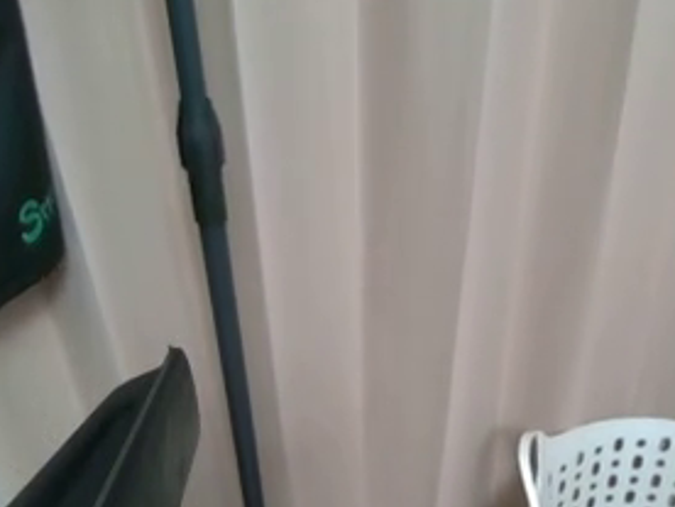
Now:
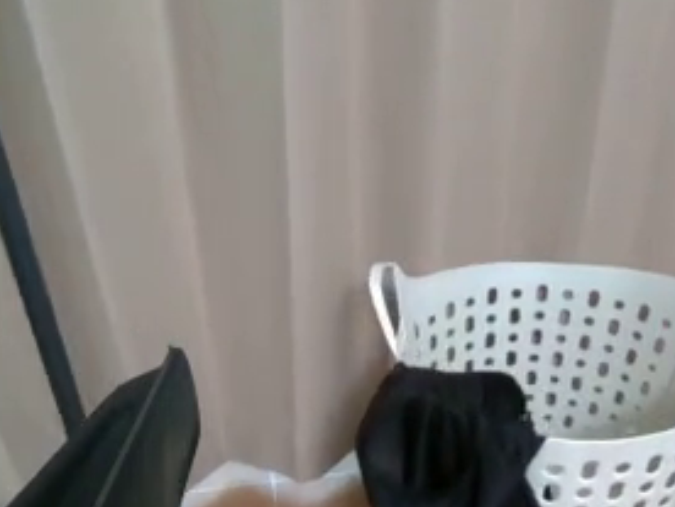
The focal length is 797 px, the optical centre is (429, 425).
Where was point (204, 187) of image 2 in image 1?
[378, 349]
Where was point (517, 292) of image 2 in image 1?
[642, 442]
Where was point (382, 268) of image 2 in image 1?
[530, 437]
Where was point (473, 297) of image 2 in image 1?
[601, 446]
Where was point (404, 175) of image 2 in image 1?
[554, 349]
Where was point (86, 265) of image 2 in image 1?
[276, 417]
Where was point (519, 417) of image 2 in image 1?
out of view
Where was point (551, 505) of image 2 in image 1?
out of view
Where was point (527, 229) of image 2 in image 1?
[657, 390]
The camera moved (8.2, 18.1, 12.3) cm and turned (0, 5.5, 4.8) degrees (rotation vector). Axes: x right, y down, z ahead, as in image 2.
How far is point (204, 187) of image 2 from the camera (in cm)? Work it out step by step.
In image 1: (378, 349)
Lens distortion: small
With the camera's turn undone = (378, 349) rotated by (0, -5.5, -4.8) degrees = (294, 356)
Parallax in y = 356 - 187 = 169 px
Pixels from centre = 356 - 425 = -69 px
Depth = (focal length * move down - pixels from centre * move ahead) / parallax = (797 * 18.1 - (-69) * 12.3) / 169 = (14425.7 - (-848.7)) / 169 = 15274.4 / 169 = 90.4 cm
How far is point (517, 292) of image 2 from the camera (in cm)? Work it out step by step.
In image 1: (642, 442)
Lens distortion: small
With the camera's turn undone = (642, 442) rotated by (0, -5.5, -4.8) degrees = (563, 427)
Parallax in y = 427 - 292 = 135 px
Pixels from centre = 427 - 425 = 2 px
Depth = (focal length * move down - pixels from centre * move ahead) / parallax = (797 * 18.1 - 2 * 12.3) / 135 = (14425.7 - 24.6) / 135 = 14401.1 / 135 = 106.7 cm
